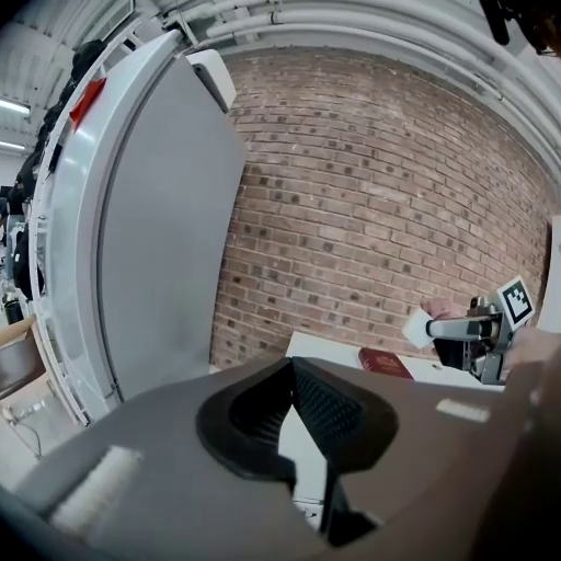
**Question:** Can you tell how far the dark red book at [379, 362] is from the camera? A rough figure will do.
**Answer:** 539 millimeters

